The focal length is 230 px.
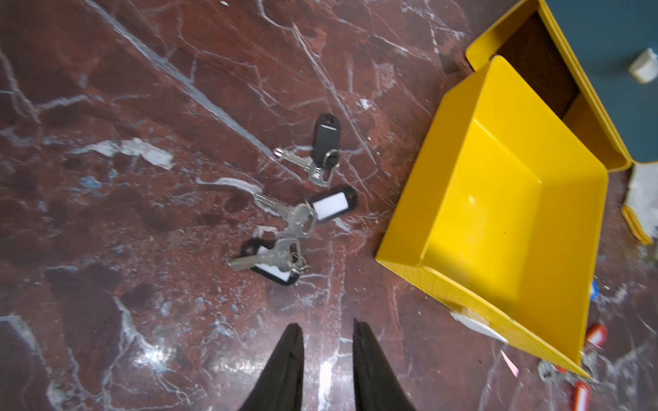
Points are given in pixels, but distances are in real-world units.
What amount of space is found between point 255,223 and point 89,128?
0.397 feet

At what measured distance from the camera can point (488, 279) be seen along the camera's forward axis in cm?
25.0

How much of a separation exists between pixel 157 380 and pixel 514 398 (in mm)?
339

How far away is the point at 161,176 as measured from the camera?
0.162m

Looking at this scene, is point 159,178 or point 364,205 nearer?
point 159,178

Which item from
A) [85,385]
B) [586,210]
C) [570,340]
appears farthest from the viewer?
[586,210]

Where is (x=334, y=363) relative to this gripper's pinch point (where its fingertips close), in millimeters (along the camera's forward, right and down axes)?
(92, 6, 71)

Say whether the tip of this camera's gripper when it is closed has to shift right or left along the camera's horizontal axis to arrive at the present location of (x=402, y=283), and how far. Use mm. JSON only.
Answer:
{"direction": "right", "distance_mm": 70}

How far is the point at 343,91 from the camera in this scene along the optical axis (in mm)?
218

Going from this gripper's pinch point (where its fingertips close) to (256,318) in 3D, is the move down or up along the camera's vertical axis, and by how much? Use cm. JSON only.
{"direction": "down", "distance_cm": 2.9}

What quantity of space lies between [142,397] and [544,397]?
0.393 meters

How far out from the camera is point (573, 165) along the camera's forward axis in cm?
25.5

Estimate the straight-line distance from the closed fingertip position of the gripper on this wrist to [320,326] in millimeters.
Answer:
101

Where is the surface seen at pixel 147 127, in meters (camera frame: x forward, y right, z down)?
(0.162, -0.127, -0.051)

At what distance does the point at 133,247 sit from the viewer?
0.153 meters

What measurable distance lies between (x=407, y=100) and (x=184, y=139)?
8.29 inches

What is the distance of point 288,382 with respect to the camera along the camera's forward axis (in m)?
0.067

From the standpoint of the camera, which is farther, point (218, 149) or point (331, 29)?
point (331, 29)

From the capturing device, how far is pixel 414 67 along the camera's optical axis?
0.250m

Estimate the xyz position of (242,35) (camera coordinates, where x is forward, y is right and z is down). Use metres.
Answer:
(0.192, -0.071, -0.131)

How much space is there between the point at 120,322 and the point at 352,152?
0.673 ft

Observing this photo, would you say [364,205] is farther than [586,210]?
No

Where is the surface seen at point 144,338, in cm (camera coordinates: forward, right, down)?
(14.9, -11.9, 8.1)

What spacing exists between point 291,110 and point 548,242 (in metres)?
0.305

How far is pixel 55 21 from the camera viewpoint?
15.1cm

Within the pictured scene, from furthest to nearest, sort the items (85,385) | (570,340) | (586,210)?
1. (586,210)
2. (570,340)
3. (85,385)

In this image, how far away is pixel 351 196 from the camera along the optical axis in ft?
0.687
